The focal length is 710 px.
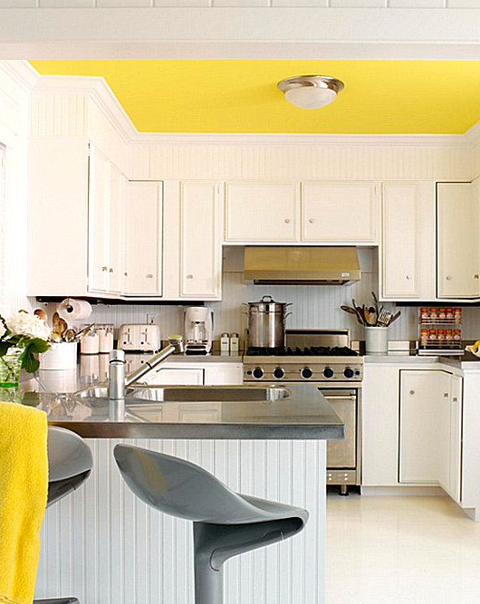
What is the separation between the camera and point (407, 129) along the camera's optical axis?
4.97 metres

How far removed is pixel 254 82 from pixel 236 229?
4.62 ft

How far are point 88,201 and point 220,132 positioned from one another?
138 centimetres

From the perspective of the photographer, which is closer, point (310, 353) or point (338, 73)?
point (338, 73)

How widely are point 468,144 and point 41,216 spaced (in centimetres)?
304

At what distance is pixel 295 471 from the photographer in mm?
2109

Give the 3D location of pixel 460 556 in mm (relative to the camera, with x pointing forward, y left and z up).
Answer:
(3654, -1138, -1314)

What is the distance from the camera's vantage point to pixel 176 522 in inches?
84.3

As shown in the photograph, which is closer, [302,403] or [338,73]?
[302,403]

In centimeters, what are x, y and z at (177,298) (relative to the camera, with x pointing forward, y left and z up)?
(518, 45, 3)

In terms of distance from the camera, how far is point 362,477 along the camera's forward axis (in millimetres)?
4843

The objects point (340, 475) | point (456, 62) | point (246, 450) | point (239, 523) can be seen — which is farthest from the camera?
point (340, 475)

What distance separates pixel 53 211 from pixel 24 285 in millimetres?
456

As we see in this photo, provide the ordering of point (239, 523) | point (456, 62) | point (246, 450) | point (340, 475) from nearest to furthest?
1. point (239, 523)
2. point (246, 450)
3. point (456, 62)
4. point (340, 475)

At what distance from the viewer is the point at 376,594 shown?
317 centimetres

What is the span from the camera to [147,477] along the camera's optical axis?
161 centimetres

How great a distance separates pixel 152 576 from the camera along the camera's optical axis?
214 cm

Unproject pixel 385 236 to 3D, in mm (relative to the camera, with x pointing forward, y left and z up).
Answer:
(5146, -1047, 469)

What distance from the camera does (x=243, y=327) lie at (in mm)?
5489

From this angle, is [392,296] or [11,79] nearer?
[11,79]

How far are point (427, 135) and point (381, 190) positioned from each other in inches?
19.7

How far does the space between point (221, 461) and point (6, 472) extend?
660mm

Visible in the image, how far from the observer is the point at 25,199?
4075 mm
